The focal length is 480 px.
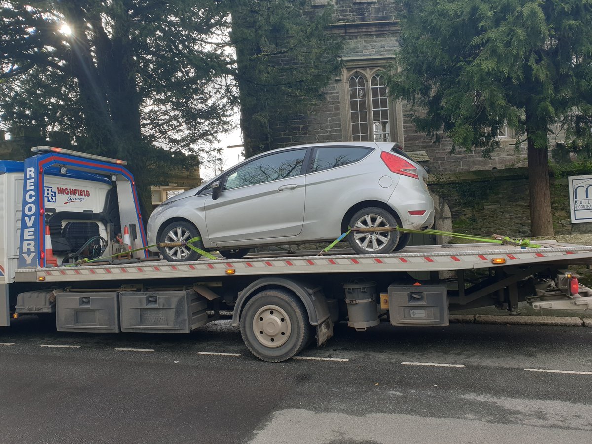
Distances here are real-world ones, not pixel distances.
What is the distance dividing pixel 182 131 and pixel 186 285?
5771 millimetres

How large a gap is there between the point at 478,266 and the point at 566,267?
116cm

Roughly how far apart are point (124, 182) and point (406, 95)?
595 centimetres

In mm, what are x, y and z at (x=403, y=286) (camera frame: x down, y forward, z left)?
(741, 5469, -1235)

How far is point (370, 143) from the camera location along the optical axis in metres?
5.96

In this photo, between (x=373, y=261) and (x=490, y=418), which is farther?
(x=373, y=261)

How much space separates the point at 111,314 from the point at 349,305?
11.0 feet

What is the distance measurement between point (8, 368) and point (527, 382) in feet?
19.7

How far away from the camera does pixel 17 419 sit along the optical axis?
4266mm

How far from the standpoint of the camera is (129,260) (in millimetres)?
7250

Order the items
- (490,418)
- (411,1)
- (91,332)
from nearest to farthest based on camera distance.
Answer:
(490,418), (91,332), (411,1)

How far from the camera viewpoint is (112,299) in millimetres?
6617

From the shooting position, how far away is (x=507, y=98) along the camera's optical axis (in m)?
9.03

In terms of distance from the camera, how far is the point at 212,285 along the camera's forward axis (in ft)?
21.0

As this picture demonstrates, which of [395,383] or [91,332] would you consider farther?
[91,332]

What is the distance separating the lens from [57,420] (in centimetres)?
418

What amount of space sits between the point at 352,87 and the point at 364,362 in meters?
11.4

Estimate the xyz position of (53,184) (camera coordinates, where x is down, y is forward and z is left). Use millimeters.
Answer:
(-587, 7395, 3773)

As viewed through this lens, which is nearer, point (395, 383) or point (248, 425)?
point (248, 425)

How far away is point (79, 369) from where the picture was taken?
5773 mm

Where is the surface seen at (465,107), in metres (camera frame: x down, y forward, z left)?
(-2.06, 8.58, -3.06)

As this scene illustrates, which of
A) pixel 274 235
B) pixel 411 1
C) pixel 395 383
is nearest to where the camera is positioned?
pixel 395 383

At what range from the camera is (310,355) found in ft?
19.2
